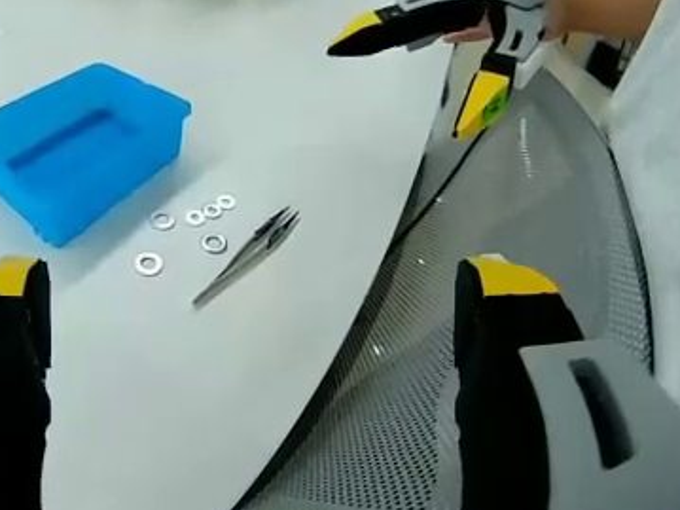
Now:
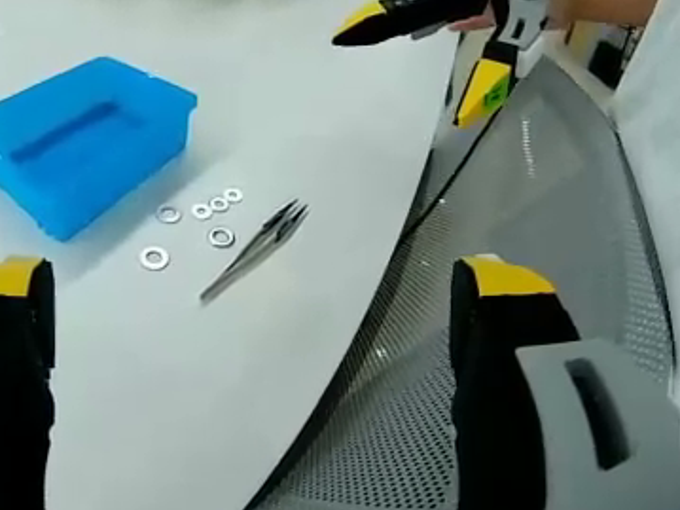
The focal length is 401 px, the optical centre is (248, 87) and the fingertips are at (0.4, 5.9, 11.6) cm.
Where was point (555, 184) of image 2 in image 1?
[548, 193]
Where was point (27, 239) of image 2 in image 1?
[23, 244]
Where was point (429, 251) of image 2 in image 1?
[423, 253]
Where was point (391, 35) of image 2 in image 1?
[386, 46]
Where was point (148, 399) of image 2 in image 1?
[142, 399]
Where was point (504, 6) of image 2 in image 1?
[501, 18]
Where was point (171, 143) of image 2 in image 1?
[164, 150]
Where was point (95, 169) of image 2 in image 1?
[90, 178]
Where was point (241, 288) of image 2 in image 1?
[233, 293]
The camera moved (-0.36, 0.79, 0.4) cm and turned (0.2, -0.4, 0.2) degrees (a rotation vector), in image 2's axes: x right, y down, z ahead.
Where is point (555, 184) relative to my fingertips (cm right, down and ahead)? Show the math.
In image 1: (548, 193)
Lens distortion: too large to triangulate
Depth by eye ~ 23.1 cm
Right of the camera ~ 23.3 cm
Down from the camera ~ 7.4 cm
From the fingertips = (right, down, depth) - fingertips = (23.3, 7.4, 23.1) - (0.4, 5.9, 11.6) = (22.9, 1.5, 11.5) cm
Would closing now pinch that exact spot? no
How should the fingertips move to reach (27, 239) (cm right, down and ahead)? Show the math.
In image 1: (23, 244)
Lens distortion: too large to triangulate
Depth by eye ~ 23.3 cm
Right of the camera ~ -15.3 cm
Down from the camera ~ 10.6 cm
From the fingertips = (right, down, depth) - fingertips = (-15.3, 10.6, 23.3) - (0.4, 5.9, 11.6) = (-15.7, 4.7, 11.7) cm
Would closing now pinch that exact spot? no
